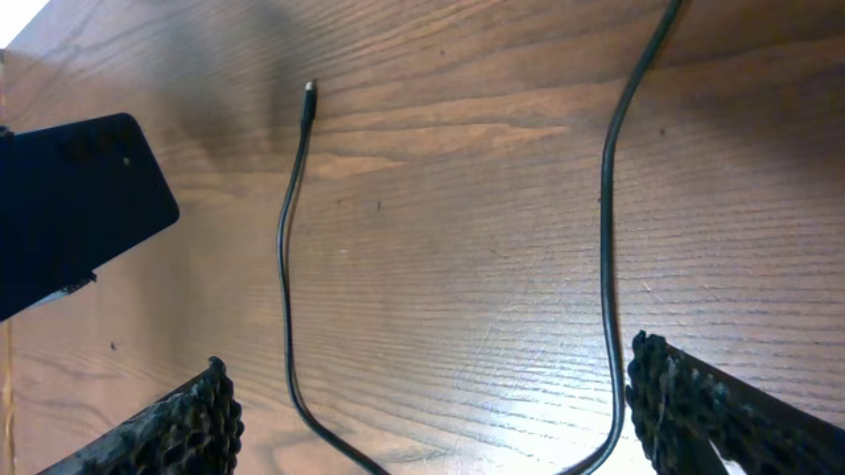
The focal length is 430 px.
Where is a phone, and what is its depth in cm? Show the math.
Pixel: (86, 197)
Edge pixels: (29, 131), (92, 270)
Apparent size = √((92 − 29)² + (270 − 131)²) = 153 px
Real size ≈ 7.5 cm
Distance from the camera = focal length × real size / apparent size = 430 × 7.5 / 153 = 21.1 cm
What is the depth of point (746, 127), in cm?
17.8
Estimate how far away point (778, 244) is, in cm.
17.2
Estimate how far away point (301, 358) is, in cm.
32.9
